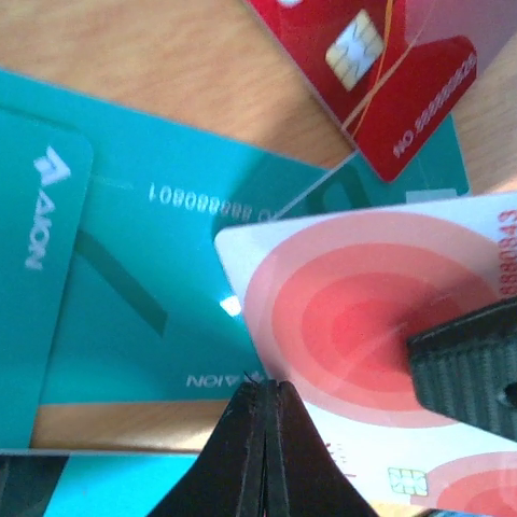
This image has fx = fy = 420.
If the teal card at (5, 175) and the white-and-red card at (334, 288) traded places, would the teal card at (5, 175) end up to the right or left of the white-and-red card at (334, 288)? Answer: Right
Sliding the camera sideways to centre the teal card at (5, 175), which way should it move, right or left? Answer: Left
